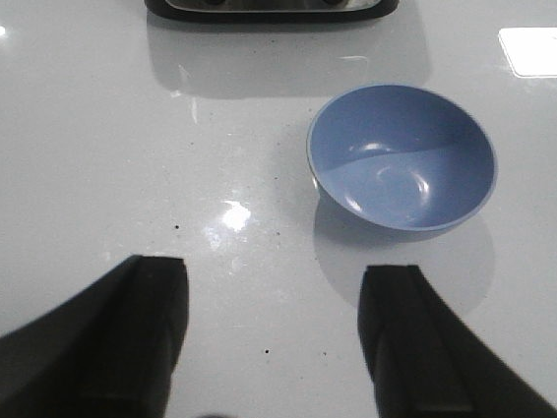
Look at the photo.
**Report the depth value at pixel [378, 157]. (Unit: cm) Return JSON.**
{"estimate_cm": 40.4}

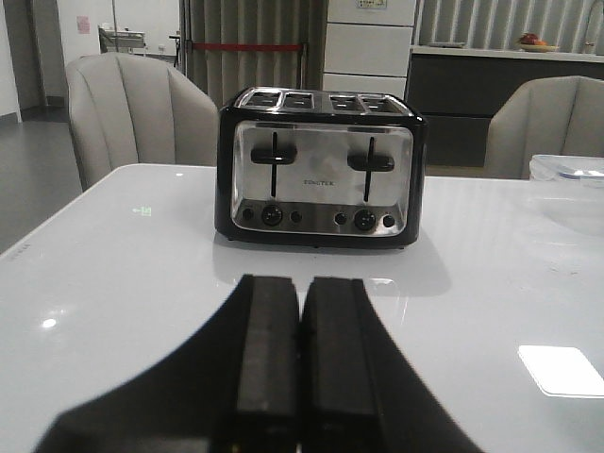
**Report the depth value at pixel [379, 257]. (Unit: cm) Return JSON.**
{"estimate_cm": 58.5}

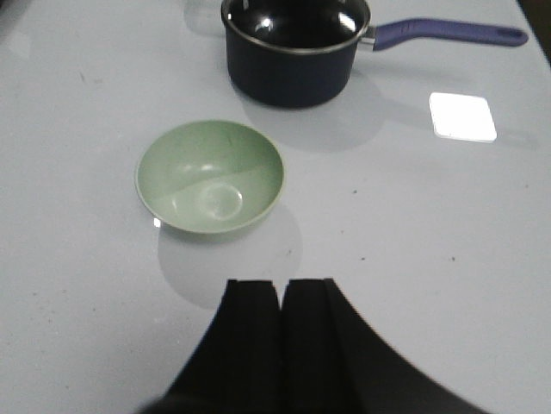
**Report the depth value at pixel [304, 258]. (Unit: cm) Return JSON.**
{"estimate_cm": 40.6}

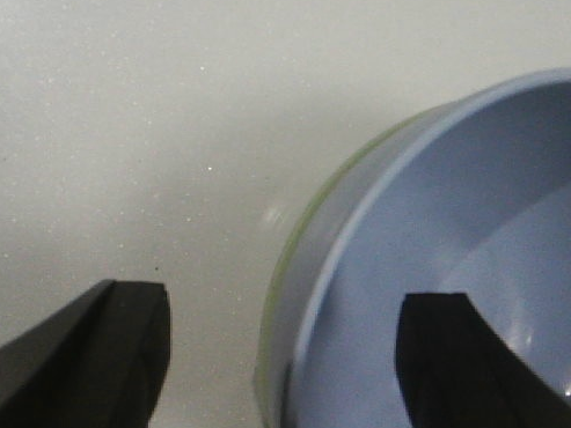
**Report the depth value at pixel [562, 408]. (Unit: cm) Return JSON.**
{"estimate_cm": 8.1}

